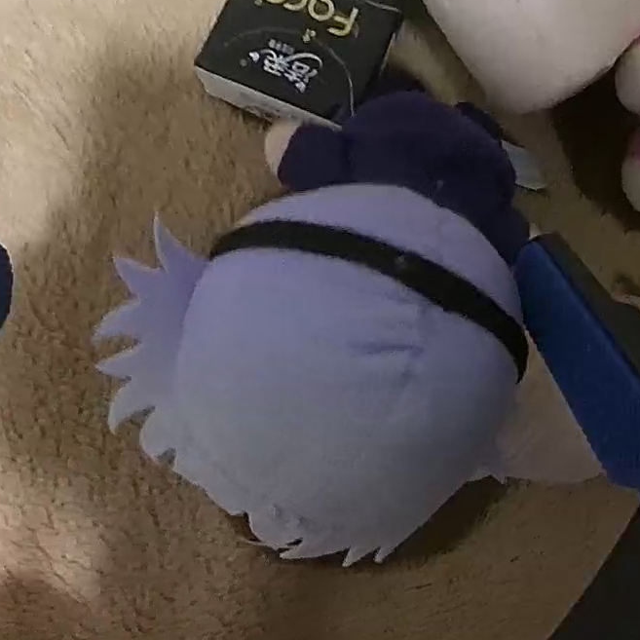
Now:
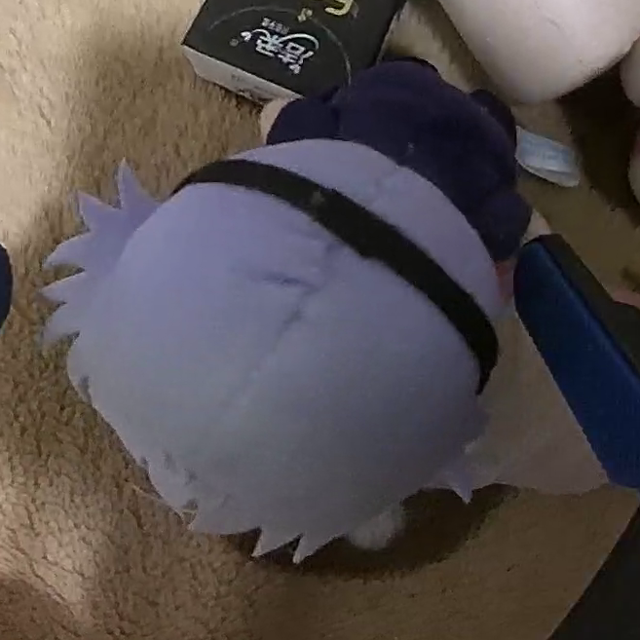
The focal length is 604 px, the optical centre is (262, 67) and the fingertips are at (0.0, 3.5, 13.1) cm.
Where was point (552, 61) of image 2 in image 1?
[541, 75]
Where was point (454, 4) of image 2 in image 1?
[449, 23]
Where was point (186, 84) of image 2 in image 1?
[195, 101]
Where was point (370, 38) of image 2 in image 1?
[371, 57]
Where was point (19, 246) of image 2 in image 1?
[38, 255]
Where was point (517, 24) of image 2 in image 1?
[509, 41]
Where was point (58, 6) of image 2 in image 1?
[72, 28]
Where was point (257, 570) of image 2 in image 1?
[270, 563]
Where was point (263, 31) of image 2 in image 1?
[270, 52]
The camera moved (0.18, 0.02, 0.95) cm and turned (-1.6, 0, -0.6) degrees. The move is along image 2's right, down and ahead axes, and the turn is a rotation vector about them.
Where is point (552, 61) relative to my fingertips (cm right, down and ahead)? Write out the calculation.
Same point in image 1: (541, 75)
Lens distortion: too large to triangulate
Estimated depth ≈ 12.1 cm
Right of the camera ≈ 6.3 cm
Down from the camera ≈ -0.1 cm
From the fingertips = (right, down, depth) − fingertips = (6.3, -0.1, 12.1) − (0.0, 3.5, 13.1) = (6.3, -3.6, -1.0) cm
Is that point where the fingertips would close? no
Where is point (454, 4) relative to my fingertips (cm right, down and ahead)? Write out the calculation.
Same point in image 1: (449, 23)
Lens distortion: small
With the camera's turn undone = (449, 23) rotated by (1.6, 0, 0.6) degrees = (450, 8)
Disparity in x = 450 − 454 = -4 px, too small to triangulate
Estimated depth ≈ 13.9 cm
Right of the camera ≈ 4.6 cm
Down from the camera ≈ -1.5 cm
From the fingertips = (right, down, depth) − fingertips = (4.6, -1.5, 13.9) − (0.0, 3.5, 13.1) = (4.6, -5.0, 0.8) cm
Is that point where the fingertips would close? no
